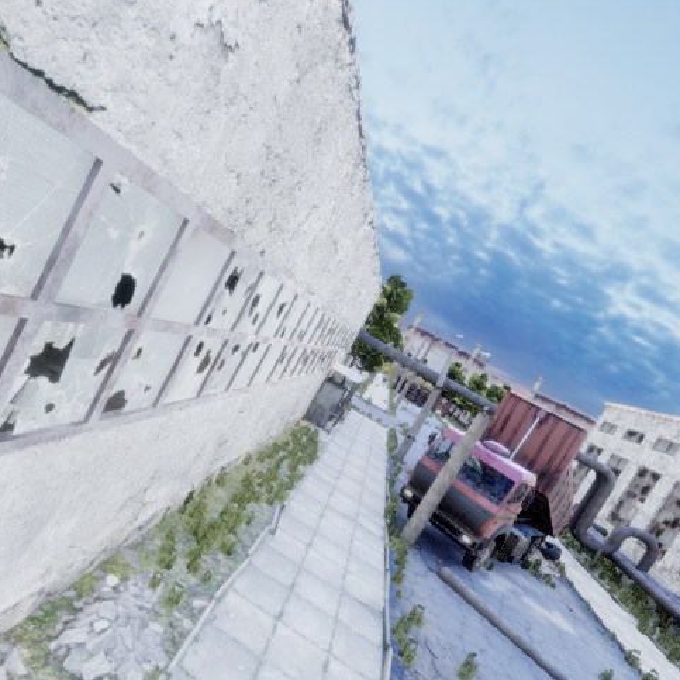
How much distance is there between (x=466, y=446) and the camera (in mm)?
13396

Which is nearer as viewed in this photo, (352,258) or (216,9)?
(216,9)

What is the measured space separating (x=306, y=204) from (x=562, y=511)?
17.5 m

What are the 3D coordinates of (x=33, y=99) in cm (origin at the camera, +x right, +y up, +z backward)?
(-161, 125, -235)

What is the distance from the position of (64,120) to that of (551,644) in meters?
15.8

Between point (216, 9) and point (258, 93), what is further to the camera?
point (258, 93)

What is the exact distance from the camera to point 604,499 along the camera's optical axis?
1006 inches

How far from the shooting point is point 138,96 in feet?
9.68

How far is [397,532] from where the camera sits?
1322cm

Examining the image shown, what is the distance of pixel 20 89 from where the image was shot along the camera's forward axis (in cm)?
226

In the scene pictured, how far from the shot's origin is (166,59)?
303cm

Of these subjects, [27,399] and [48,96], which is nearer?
[48,96]

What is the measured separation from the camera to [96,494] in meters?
5.18

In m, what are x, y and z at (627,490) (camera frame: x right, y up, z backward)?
(22.54, -11.99, -36.15)

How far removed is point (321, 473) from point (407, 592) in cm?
564

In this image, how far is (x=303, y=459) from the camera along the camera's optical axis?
15652 mm

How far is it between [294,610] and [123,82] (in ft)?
27.1

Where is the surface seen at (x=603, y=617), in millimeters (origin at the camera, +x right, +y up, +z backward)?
(10225, -10865, -17535)

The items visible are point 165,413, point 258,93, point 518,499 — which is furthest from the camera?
point 518,499

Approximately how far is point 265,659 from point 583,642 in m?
12.4

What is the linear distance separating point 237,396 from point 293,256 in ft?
10.0

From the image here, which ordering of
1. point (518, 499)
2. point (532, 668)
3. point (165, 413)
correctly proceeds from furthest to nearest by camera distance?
point (518, 499), point (532, 668), point (165, 413)

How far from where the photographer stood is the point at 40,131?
22289mm
